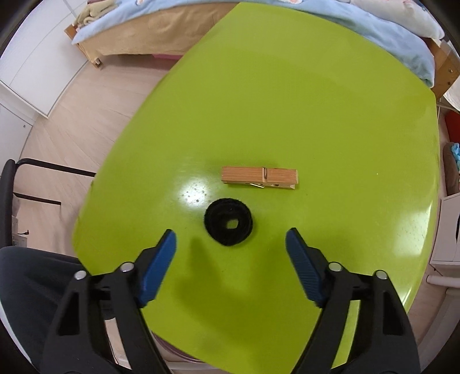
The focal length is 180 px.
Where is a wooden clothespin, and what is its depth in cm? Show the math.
Location: (260, 177)
Opposite edges: (221, 173), (298, 179)
Span in the image = √((298 − 221)² + (179 − 173)²) = 77 px
Actual span ≈ 6.0 cm
Distance from the camera = focal length × actual span ÷ span in the image = 180 × 6.0 ÷ 77 = 14.0 cm
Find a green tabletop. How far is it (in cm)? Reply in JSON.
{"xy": [287, 101], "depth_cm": 16.2}
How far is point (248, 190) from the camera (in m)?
0.145
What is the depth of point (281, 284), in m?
0.124
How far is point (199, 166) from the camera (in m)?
0.155
